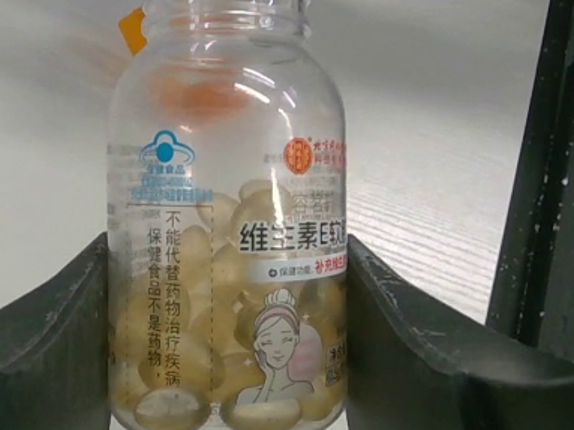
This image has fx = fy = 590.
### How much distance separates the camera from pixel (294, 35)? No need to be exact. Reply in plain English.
Along the camera's viewing axis, pixel (294, 35) is 120 mm out.

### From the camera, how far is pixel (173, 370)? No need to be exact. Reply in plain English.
The z-distance from the camera to pixel (173, 370) is 107 mm.

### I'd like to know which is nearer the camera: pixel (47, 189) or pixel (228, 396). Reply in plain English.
In this photo, of pixel (47, 189) and pixel (228, 396), the one closer to the camera is pixel (228, 396).

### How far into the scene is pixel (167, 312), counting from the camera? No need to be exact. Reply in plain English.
Relative to the camera, pixel (167, 312) sits at a depth of 107 mm.

